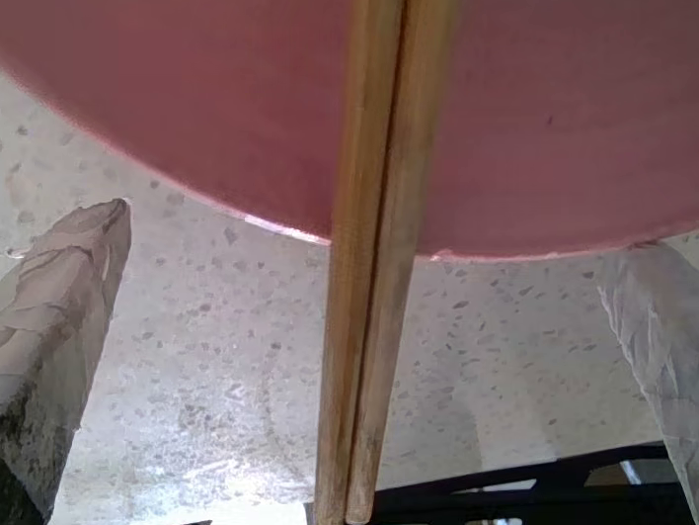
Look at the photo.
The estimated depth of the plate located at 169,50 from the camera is 10.2 centimeters.
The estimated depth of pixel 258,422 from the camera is 20.3 centimeters.
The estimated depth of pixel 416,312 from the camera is 17.6 centimeters.
